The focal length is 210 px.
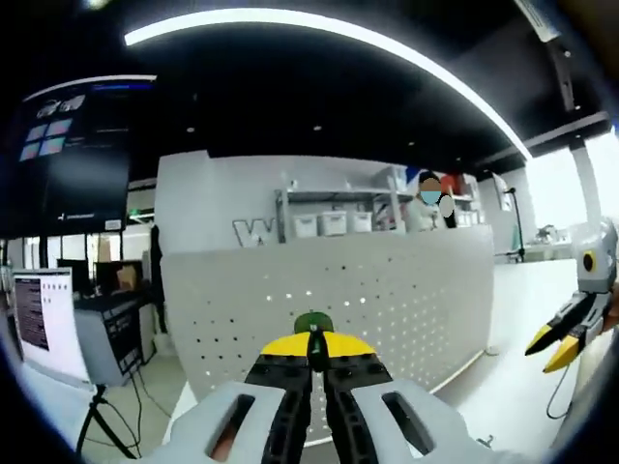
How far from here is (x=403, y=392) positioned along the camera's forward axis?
46mm

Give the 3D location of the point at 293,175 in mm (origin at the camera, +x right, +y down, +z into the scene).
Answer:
(-280, -884, 2852)

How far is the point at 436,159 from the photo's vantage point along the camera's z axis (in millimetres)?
3302

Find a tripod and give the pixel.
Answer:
(116, 440)

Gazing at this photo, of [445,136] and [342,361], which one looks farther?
[445,136]

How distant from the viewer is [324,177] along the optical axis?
9.770 feet

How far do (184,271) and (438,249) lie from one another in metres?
0.41

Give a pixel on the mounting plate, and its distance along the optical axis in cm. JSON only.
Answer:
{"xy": [368, 290], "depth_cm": 28.0}

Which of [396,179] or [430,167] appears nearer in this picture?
[396,179]

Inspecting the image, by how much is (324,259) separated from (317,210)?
8.522ft

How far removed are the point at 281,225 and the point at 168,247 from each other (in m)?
1.54

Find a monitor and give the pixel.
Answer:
(39, 311)

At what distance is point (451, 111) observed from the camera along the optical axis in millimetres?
2068

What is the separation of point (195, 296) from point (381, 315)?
261 mm

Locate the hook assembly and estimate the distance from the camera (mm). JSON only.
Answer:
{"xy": [312, 324], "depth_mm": 115}

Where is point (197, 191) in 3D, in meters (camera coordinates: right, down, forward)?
(-1.522, -0.597, 2.368)

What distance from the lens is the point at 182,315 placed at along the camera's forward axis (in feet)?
0.69

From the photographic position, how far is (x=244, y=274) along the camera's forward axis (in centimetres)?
23.8

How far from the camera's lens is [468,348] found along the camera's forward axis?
0.35 meters

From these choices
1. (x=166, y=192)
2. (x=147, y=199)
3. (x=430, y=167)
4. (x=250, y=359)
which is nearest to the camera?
(x=250, y=359)

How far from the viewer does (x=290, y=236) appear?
7.247 feet
